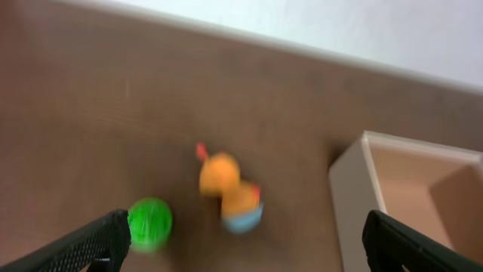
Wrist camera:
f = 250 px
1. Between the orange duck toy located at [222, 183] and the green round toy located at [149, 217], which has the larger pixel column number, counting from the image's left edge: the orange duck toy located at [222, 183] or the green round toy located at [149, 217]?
the orange duck toy
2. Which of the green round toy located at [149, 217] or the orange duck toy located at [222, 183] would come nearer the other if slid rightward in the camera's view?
the green round toy
